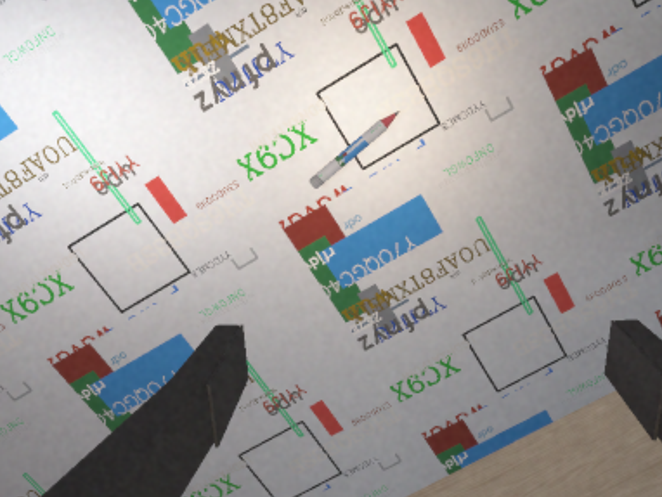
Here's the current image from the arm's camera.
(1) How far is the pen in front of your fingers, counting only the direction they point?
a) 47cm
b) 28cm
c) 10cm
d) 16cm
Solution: b) 28cm
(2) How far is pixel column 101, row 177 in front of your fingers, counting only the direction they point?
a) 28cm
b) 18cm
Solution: a) 28cm
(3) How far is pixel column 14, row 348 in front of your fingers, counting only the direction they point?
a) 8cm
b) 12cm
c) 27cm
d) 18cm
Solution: c) 27cm
